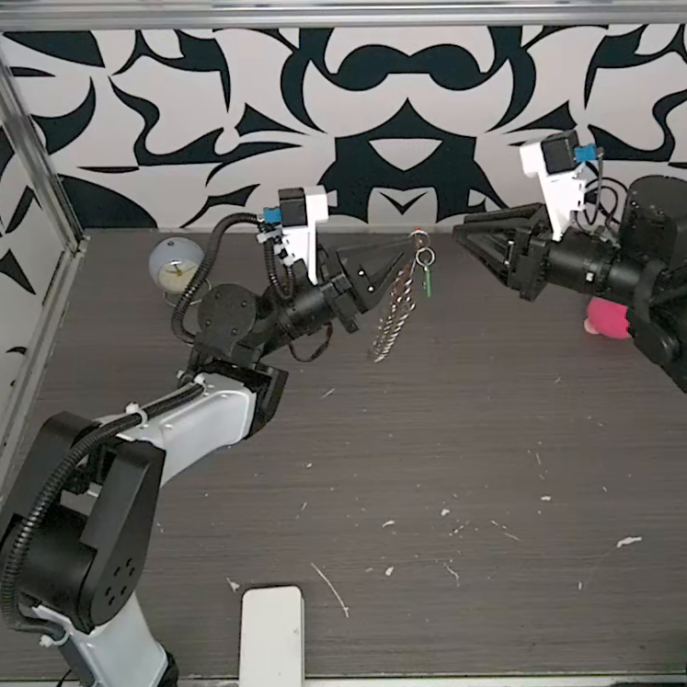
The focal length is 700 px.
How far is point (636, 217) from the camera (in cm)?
57.2
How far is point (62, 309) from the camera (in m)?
1.189
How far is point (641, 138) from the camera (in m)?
1.149
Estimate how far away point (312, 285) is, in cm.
70.3
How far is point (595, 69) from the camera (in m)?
1.055
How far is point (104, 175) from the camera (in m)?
1.193
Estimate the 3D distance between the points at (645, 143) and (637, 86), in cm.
11.6
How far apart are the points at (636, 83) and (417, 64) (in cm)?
33.9
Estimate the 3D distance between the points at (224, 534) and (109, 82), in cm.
68.6
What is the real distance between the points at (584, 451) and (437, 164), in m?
0.523
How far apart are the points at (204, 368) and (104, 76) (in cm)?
59.0
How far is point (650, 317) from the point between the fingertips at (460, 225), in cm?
21.3
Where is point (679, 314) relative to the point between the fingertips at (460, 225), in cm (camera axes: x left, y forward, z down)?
-15.8, -14.6, 8.8
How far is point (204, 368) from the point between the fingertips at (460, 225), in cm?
29.4
